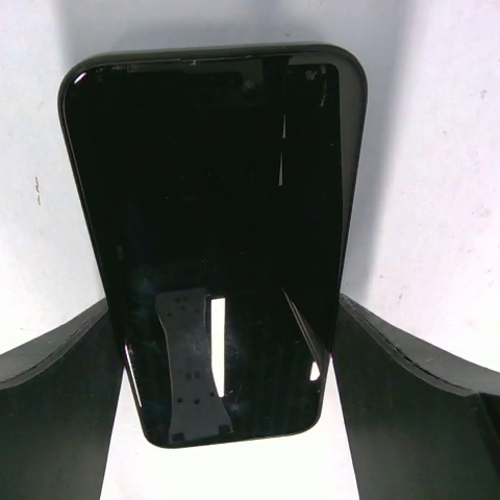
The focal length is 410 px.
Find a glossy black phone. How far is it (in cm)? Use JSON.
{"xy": [214, 155], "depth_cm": 10.5}
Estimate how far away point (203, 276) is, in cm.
12.1
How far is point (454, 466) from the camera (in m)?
0.066
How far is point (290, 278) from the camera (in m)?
0.125
